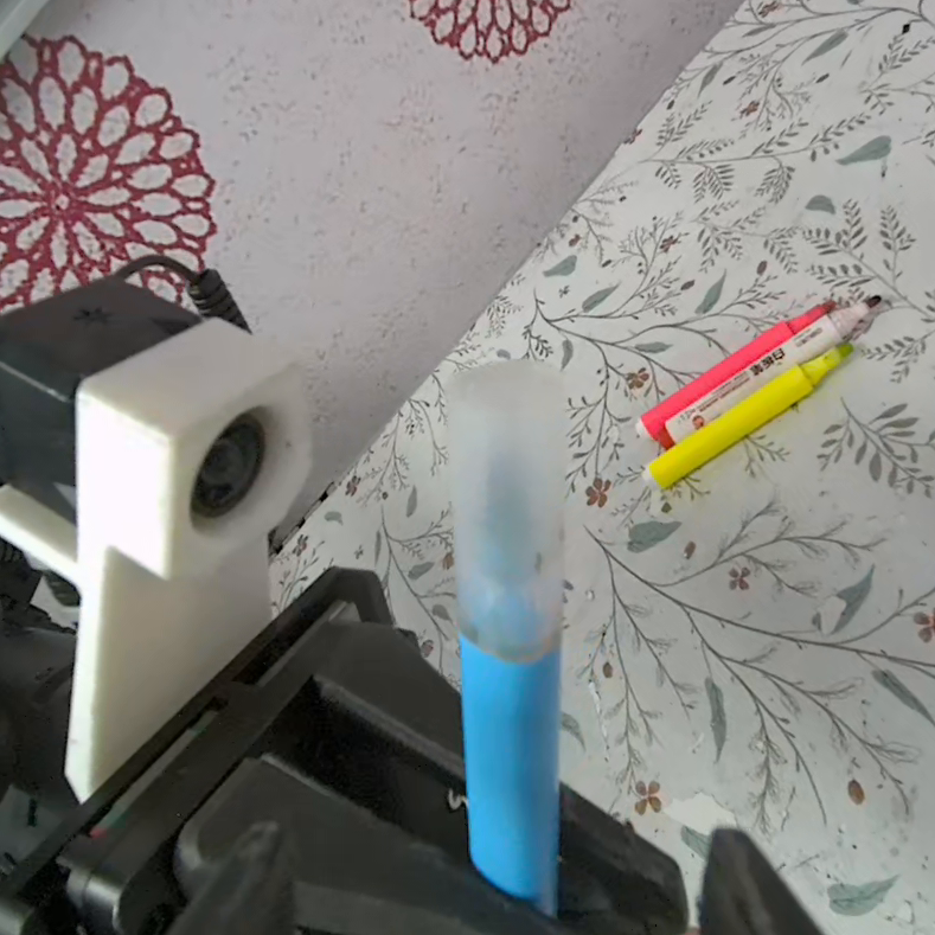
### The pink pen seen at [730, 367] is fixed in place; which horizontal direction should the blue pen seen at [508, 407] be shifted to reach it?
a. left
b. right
b.

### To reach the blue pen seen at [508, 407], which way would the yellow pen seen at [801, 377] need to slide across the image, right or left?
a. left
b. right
a.

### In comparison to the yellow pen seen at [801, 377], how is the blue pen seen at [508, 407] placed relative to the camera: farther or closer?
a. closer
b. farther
a.

